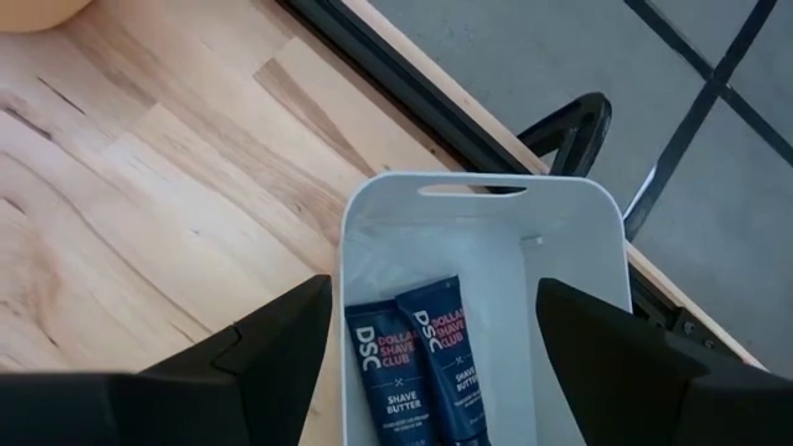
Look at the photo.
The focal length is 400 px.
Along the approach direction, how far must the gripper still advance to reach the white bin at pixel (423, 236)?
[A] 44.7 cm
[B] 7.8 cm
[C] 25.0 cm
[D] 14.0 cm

[D] 14.0 cm

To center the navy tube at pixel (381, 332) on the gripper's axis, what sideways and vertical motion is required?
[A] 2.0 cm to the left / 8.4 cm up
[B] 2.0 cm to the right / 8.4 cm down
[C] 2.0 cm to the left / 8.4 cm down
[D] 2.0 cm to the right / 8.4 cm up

[C] 2.0 cm to the left / 8.4 cm down

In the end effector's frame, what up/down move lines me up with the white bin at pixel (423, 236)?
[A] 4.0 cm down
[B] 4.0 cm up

[A] 4.0 cm down

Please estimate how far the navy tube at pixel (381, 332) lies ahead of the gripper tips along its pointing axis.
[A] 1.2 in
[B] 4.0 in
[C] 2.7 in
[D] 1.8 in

[B] 4.0 in

